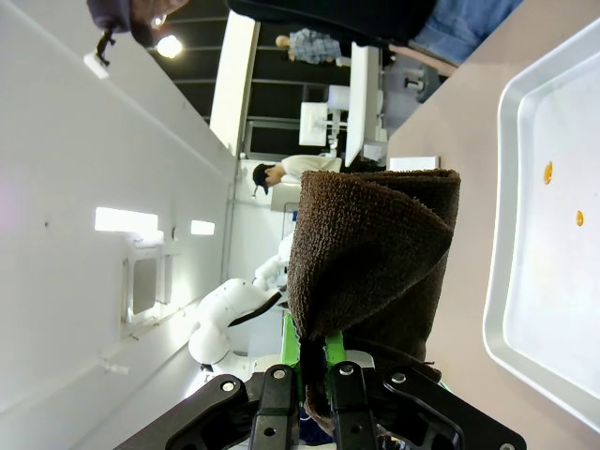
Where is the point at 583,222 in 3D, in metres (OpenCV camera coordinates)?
(0.282, -0.009, 0.257)

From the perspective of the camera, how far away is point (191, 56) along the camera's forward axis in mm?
5103

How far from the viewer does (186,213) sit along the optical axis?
158.39 inches

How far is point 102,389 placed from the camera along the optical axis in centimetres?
223.1

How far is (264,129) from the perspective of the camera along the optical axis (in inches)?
221.93

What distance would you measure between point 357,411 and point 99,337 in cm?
278.3

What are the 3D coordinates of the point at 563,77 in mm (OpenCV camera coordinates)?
(297, -174, 274)

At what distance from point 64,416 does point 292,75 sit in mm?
5701

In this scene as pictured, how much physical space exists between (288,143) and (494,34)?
540.0cm

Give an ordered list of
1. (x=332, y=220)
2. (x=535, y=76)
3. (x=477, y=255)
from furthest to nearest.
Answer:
(x=477, y=255) → (x=535, y=76) → (x=332, y=220)

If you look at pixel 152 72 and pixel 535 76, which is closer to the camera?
pixel 535 76

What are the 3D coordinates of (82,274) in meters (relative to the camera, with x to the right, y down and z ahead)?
(-1.527, 0.297, 2.058)

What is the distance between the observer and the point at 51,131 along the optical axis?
1607mm

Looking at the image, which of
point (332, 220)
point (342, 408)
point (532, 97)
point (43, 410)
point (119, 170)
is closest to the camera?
point (342, 408)

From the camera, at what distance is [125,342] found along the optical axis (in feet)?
8.706

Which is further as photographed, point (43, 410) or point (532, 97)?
point (43, 410)

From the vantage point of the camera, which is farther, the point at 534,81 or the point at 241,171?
the point at 241,171

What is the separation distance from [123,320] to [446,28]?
3021 millimetres

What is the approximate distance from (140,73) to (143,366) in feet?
9.012

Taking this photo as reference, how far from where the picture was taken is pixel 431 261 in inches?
4.90

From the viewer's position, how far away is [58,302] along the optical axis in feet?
5.869

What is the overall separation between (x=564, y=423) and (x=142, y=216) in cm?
324.3

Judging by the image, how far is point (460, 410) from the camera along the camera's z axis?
0.084 meters
